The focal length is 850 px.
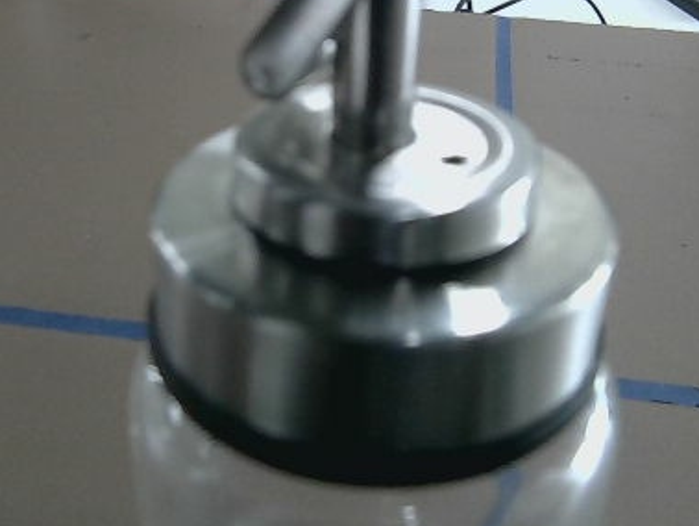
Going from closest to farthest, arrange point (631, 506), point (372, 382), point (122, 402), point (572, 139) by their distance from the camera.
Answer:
point (372, 382) < point (631, 506) < point (122, 402) < point (572, 139)

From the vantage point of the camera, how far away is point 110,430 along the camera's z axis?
28.8 cm

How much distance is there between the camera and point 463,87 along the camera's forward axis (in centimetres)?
53.1

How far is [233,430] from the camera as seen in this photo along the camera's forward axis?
0.085 m

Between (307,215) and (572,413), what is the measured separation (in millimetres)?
35

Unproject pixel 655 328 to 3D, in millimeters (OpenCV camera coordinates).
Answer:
(121, 26, 342)

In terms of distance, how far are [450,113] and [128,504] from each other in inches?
8.10

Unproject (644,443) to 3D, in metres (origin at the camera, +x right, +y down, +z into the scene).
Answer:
(0.099, 0.060, 0.292)

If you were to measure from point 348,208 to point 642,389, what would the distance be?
0.861ft

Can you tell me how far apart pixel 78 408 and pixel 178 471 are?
21.8 centimetres

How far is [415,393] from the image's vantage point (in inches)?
3.07

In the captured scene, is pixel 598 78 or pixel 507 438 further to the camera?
pixel 598 78

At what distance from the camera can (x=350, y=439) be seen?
0.080 meters

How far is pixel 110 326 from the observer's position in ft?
1.084

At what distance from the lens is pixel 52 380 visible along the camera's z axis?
12.04 inches

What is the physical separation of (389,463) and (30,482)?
0.219 m

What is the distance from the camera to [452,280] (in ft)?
0.269

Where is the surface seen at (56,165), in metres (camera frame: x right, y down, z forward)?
(-0.148, -0.049, 0.430)

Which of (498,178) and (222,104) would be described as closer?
(498,178)

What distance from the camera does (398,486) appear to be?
8.4 cm

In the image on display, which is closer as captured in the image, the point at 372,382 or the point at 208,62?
the point at 372,382

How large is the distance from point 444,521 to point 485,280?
0.025 meters

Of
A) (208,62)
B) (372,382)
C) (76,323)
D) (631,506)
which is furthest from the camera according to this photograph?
(208,62)
